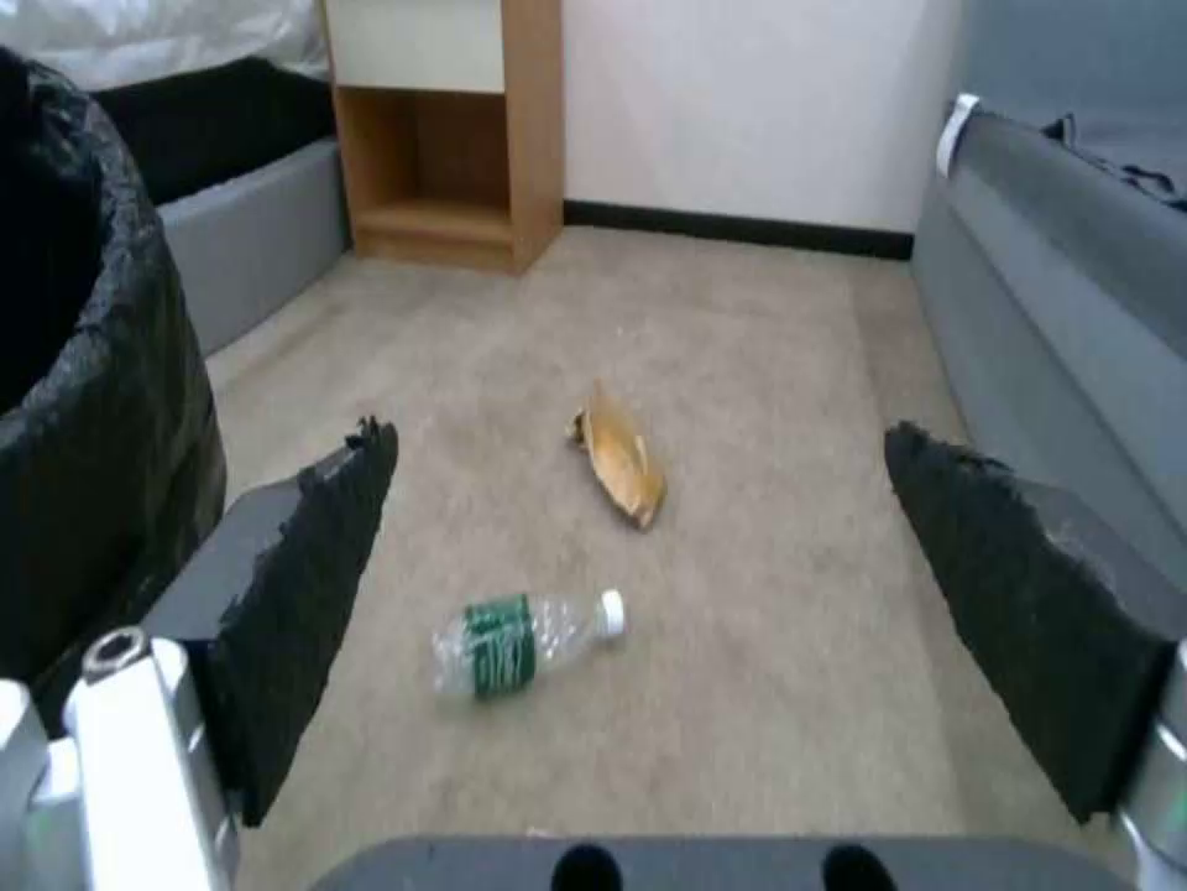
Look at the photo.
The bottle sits 52.2 centimeters from the camera.
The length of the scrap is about 16.1 centimeters.
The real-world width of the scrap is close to 7.2 centimeters.
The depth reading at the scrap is 74.1 centimeters.
